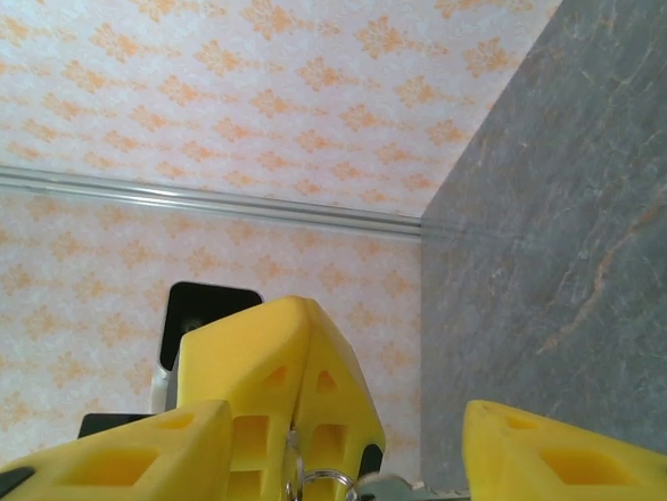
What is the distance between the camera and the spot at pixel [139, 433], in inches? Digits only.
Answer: 3.0
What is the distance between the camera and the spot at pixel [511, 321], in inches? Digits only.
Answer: 17.4
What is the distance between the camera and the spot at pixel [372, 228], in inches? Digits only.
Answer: 34.7
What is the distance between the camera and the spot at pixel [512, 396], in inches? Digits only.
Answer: 16.6
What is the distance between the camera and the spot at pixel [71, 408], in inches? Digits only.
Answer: 28.8
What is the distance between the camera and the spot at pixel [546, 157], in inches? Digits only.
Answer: 16.1
